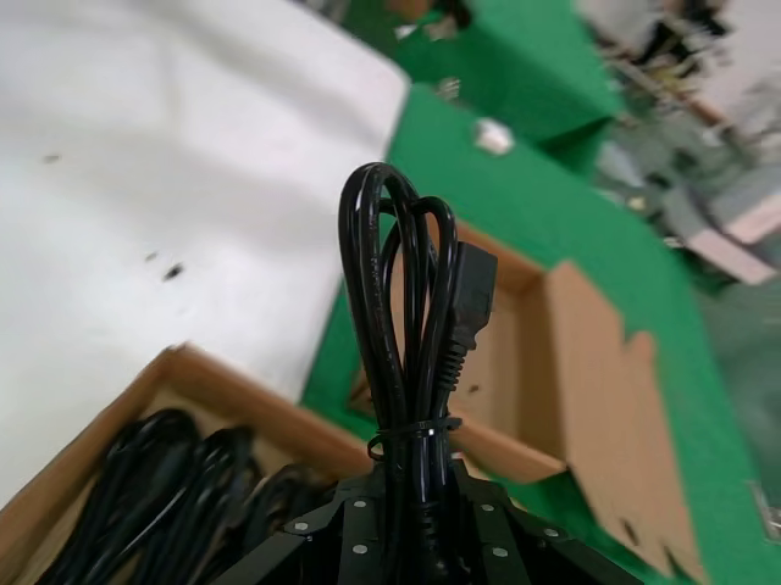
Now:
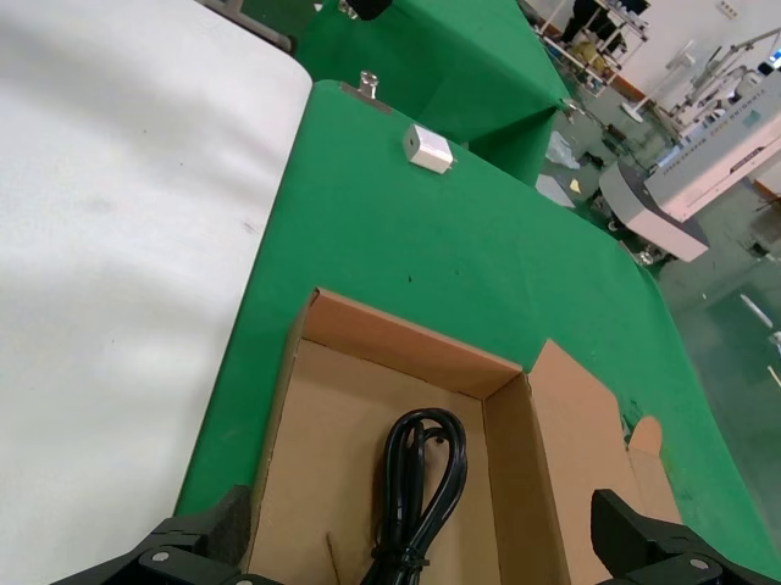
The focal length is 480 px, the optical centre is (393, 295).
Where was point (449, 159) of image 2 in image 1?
[505, 143]
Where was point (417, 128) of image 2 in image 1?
[484, 120]
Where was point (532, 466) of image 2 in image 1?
[544, 323]
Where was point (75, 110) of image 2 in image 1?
[269, 89]
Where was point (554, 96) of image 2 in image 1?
[608, 109]
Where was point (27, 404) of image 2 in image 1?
[264, 231]
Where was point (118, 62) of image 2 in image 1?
[289, 63]
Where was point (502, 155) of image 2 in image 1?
[558, 158]
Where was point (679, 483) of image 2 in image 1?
[666, 387]
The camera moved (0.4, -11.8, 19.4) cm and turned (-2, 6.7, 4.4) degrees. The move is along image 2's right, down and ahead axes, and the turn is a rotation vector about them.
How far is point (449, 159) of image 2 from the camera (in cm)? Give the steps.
Match in image 1: (505, 143)
Lens distortion: small
With the camera's turn undone = (505, 143) rotated by (2, -6.7, -4.4) degrees = (436, 121)
Disparity in y = 121 - 159 = -38 px
Pixels from centre = 121 - 295 = -174 px
Depth = (focal length * move down - pixels from centre * move ahead) / disparity = (480 * (-11.8) - (-174) * 19.4) / (-38) = (-5664 - (-3375.6)) / (-38) = -2288.4 / (-38) = 60.2 cm
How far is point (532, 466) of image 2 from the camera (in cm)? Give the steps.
Match in image 1: (544, 323)
Lens distortion: small
With the camera's turn undone = (544, 323) rotated by (2, -6.7, -4.4) degrees = (485, 296)
Disparity in y = 296 - 466 = -170 px
Pixels from centre = 296 - 295 = 1 px
Depth = (focal length * move down - pixels from centre * move ahead) / disparity = (480 * (-11.8) - 1 * 19.4) / (-170) = (-5664 - 19.4) / (-170) = -5683.4 / (-170) = 33.4 cm
